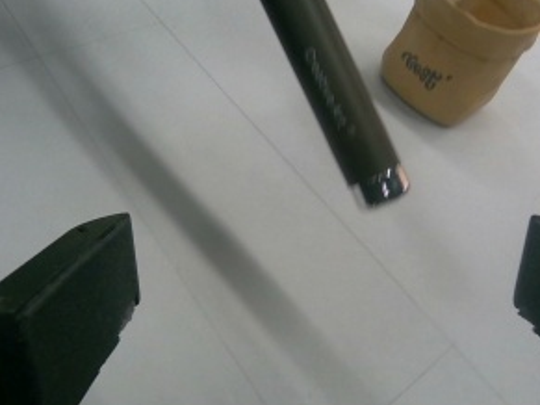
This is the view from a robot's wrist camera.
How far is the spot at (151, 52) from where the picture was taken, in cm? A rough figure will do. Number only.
30

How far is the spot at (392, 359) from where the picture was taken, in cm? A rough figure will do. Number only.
19

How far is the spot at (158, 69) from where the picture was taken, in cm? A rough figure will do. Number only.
29

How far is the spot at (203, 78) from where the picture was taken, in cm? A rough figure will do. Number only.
29

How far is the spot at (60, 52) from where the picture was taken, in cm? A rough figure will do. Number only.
29

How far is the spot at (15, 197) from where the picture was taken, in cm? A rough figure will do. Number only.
22

